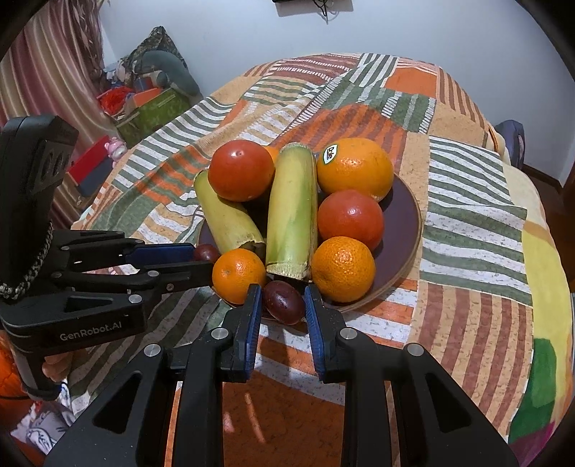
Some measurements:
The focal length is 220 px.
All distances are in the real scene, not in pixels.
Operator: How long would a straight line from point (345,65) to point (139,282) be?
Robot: 60.4 cm
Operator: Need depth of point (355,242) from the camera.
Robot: 11.4 cm
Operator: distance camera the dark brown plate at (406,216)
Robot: 15.5 cm
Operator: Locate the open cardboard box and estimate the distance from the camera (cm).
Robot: not visible
